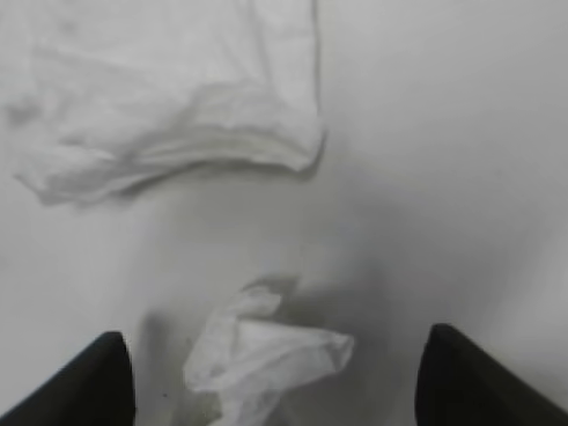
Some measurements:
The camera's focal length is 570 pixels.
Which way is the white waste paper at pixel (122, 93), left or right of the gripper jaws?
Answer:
That's left.
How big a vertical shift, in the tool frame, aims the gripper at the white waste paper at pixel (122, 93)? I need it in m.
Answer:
0.057 m up in the tool frame.
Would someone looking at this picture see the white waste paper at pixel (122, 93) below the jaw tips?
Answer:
No.
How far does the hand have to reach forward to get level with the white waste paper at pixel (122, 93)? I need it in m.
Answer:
0.007 m along the approach axis.
